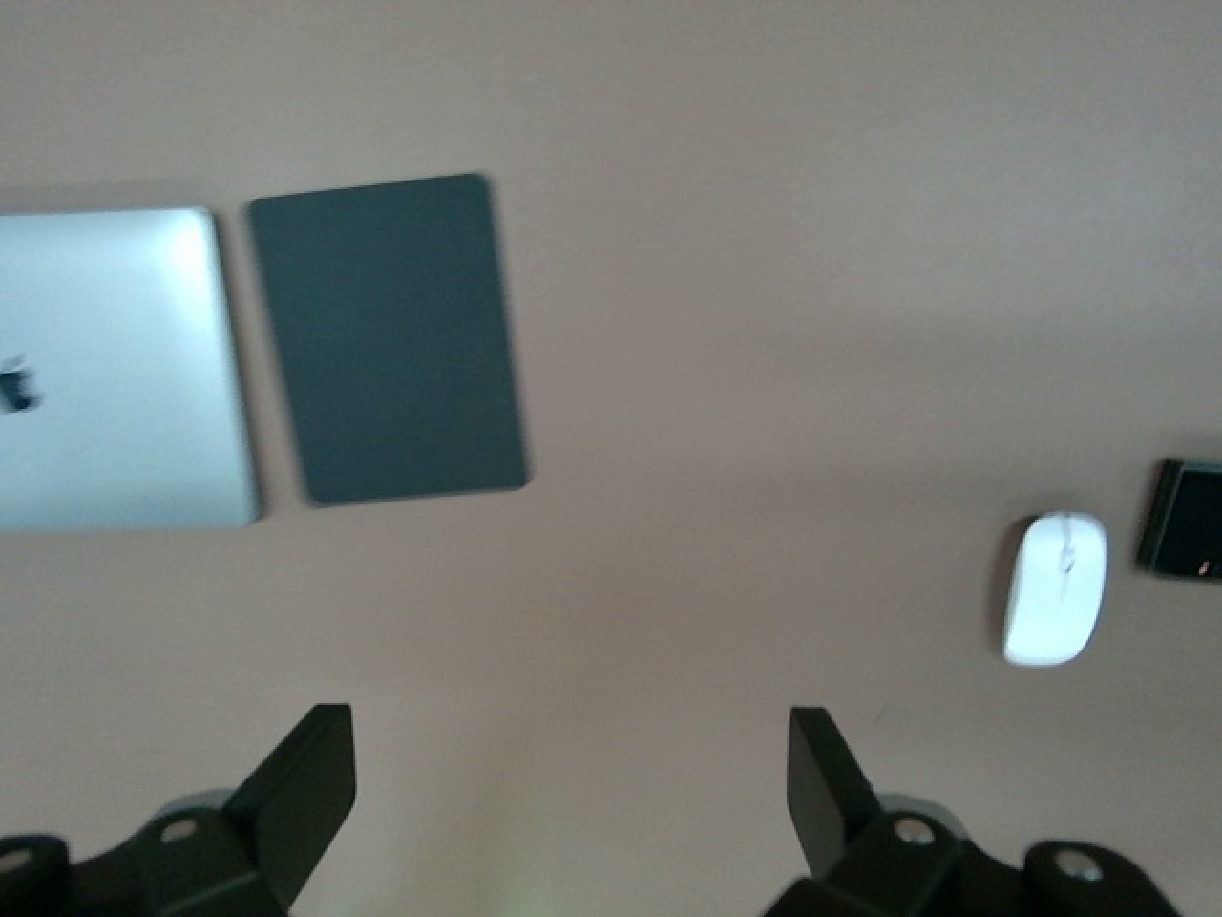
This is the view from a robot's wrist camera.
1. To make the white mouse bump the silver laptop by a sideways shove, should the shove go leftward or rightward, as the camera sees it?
leftward
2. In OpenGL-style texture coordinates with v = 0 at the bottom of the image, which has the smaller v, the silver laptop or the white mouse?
the white mouse
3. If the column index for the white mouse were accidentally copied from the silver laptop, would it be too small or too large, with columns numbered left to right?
too small
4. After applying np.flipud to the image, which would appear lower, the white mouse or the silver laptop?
the silver laptop
